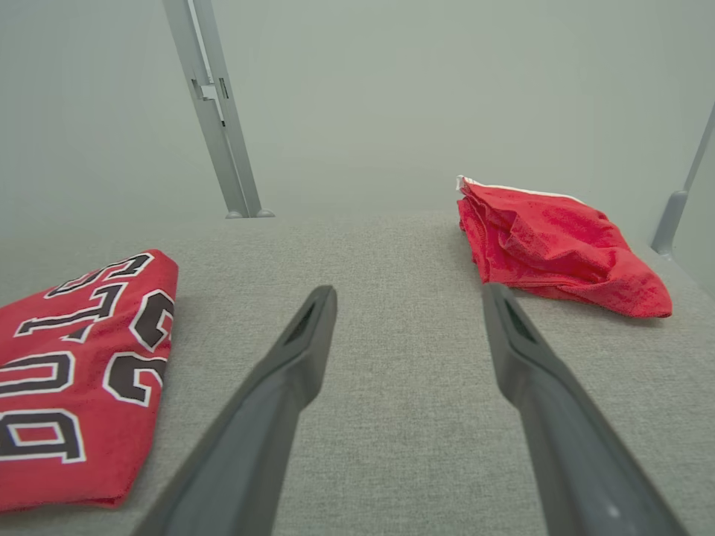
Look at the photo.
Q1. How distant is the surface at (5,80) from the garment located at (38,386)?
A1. They're about 82.4 centimeters apart.

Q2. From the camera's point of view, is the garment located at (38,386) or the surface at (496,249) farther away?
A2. The farther one is the surface at (496,249).

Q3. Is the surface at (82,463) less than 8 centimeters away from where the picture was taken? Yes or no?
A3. no

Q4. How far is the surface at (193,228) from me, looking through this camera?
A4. It's about 46.6 centimeters away.

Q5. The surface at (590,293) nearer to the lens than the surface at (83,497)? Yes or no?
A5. no

